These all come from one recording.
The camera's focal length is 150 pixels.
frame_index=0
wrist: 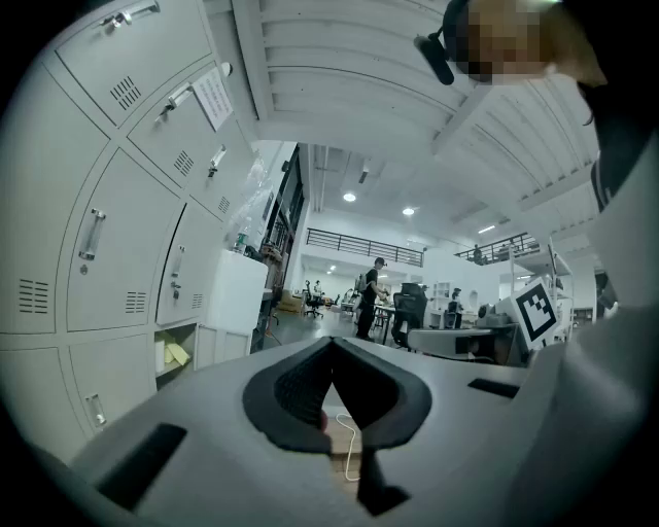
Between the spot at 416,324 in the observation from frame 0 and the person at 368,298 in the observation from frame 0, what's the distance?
1.49m
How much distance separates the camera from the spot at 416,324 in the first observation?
1.82m
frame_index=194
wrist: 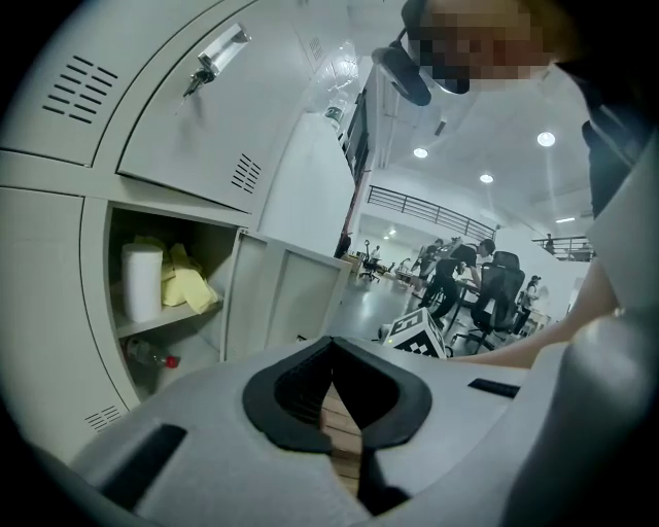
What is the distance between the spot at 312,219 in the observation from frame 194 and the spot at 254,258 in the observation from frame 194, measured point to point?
0.25m
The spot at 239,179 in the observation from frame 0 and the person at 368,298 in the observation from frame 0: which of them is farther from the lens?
the person at 368,298 in the observation from frame 0
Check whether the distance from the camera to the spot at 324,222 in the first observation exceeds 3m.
yes
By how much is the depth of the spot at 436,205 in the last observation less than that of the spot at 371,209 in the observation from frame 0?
1.22m
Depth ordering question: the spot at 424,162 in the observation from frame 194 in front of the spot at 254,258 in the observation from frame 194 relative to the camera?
no
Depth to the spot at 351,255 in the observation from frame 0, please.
6.05m
